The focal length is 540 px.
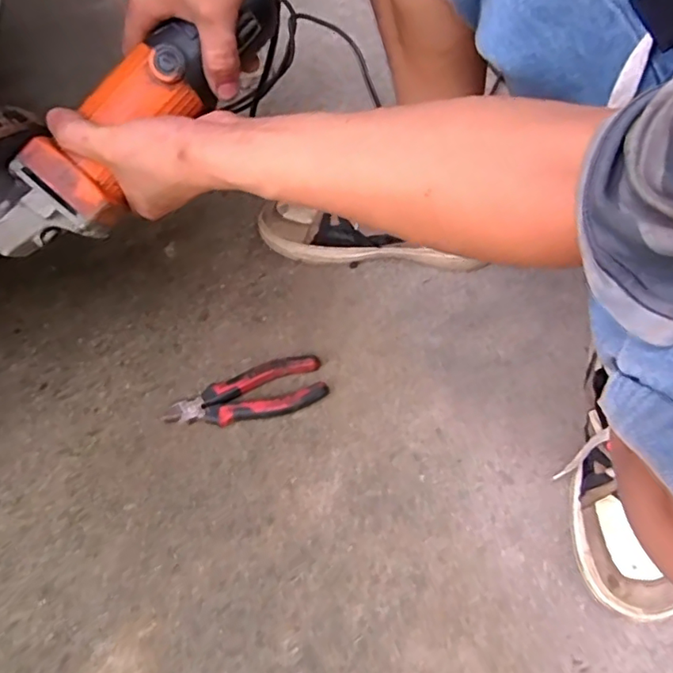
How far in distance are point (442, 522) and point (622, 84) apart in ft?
1.192

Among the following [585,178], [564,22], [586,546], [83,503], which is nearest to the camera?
[585,178]

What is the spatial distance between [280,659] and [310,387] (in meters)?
0.233

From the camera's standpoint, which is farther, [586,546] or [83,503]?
[83,503]

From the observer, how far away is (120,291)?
2.090ft

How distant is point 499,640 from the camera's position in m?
0.429

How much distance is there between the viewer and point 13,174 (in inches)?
14.04

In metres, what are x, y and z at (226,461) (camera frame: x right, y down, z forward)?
(-0.105, 0.121, 0.520)

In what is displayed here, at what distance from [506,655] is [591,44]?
1.433 ft

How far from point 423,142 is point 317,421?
32.3 centimetres

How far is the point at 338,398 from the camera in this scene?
54.8cm

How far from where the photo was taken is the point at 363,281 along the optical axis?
24.59 inches

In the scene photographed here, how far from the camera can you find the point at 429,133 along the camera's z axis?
0.282 meters

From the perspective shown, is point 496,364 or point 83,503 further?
point 496,364

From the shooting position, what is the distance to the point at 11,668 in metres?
0.432

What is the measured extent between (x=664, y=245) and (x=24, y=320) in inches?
25.06

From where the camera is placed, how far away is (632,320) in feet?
0.654

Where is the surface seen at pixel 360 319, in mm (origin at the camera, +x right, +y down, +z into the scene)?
(27, -19, 598)

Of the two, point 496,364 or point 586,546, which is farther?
point 496,364

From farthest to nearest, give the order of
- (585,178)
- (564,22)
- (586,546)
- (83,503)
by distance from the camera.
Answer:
1. (83,503)
2. (586,546)
3. (564,22)
4. (585,178)

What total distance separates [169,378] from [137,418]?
51 mm

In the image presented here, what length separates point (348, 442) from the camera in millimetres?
524

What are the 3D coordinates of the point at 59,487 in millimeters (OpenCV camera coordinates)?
(-262, 143, 511)
